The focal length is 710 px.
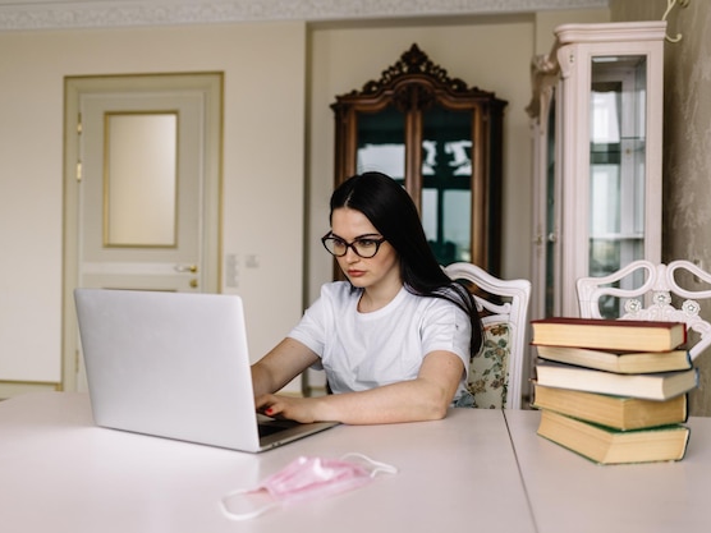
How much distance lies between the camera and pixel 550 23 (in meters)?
4.09

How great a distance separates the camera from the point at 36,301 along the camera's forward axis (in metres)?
4.56

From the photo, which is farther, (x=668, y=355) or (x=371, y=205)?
(x=371, y=205)

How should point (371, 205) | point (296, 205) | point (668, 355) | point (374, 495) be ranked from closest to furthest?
point (374, 495) → point (668, 355) → point (371, 205) → point (296, 205)

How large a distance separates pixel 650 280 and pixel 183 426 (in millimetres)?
1197

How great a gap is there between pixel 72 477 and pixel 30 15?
4.38 meters

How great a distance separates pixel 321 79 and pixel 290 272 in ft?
4.11

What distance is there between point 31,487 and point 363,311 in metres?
0.93

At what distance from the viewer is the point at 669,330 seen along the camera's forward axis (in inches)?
39.9

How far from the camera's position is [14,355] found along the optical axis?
4574 mm

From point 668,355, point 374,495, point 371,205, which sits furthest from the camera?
point 371,205

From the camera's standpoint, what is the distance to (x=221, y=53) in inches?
172

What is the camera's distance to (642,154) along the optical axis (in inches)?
104

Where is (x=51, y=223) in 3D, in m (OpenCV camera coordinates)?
(-1.96, -0.28, 4.53)

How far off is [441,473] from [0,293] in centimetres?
440

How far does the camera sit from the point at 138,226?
4488 mm

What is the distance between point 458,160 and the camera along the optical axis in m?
3.94

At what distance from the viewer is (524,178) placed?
431 cm

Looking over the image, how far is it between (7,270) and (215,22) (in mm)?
2099

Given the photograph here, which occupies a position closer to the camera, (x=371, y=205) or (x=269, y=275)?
(x=371, y=205)

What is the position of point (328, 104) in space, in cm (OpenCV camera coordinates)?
(-18, -104, 450)

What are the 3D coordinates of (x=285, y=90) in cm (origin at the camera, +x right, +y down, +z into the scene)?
(-43, -108, 432)
